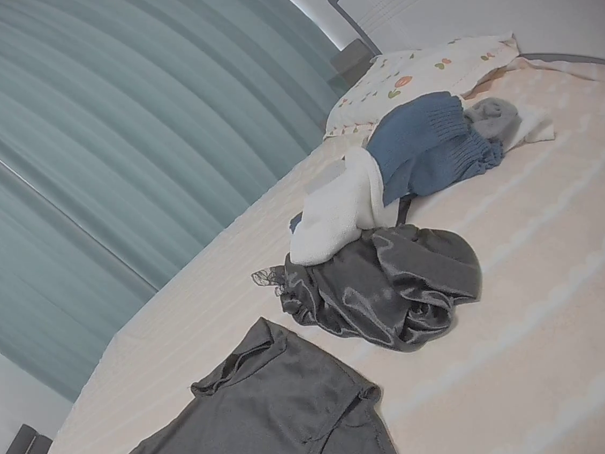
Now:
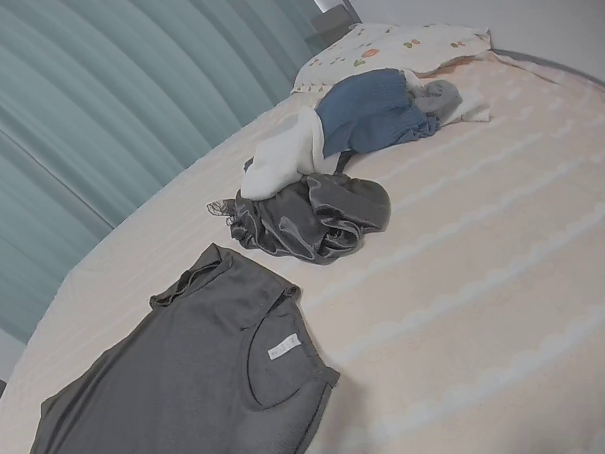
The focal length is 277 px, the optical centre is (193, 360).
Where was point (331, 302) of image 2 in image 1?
[426, 410]
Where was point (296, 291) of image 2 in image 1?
[375, 392]
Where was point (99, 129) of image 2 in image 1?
[138, 194]
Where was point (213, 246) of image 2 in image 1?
[261, 321]
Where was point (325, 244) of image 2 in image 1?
[408, 325]
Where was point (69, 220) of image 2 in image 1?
[114, 284]
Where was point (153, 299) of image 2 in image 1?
[195, 386]
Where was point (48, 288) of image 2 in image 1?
[96, 349]
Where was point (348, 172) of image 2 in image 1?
[413, 221]
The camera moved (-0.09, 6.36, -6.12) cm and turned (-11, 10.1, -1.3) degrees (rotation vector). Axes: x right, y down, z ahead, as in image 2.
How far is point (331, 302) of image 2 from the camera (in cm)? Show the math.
Match in image 1: (426, 410)
Lens distortion: too large to triangulate
Estimated depth ≈ 25.9 cm
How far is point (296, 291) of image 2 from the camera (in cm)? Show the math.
Match in image 1: (375, 392)
Lens distortion: too large to triangulate
Estimated depth ≈ 29.2 cm
